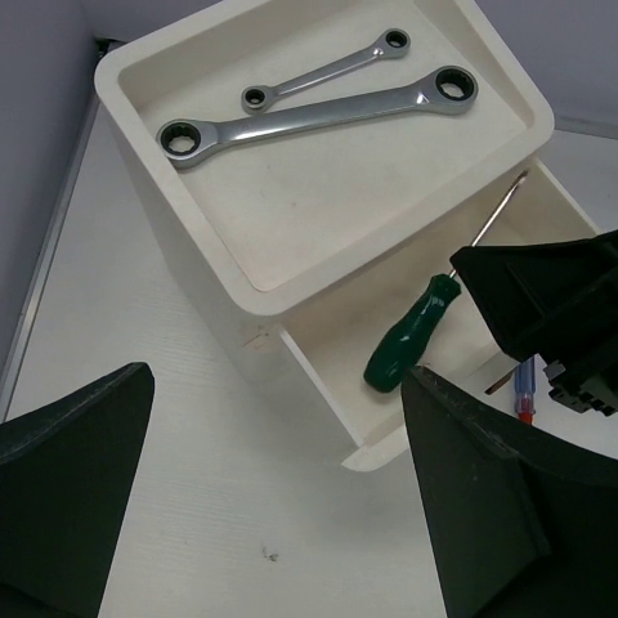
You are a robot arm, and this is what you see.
Query: To approach the wrenches at (314, 116) from the side facing the screwdriver at (410, 341), do I come in from the right or left, in the camera view?
[1] right
[2] left
Result: [1]
Query: Between the wrenches at (314, 116) and the screwdriver at (410, 341), which has the larger pixel column number, counting from the image's left edge: the screwdriver at (410, 341) or the wrenches at (314, 116)?
[1] the wrenches
[2] the screwdriver
Result: [2]
Query: Turning the picture 90 degrees clockwise into portrait, which half would hold the tray at (495, 77), the bottom or top?
[1] bottom
[2] top
Result: [1]
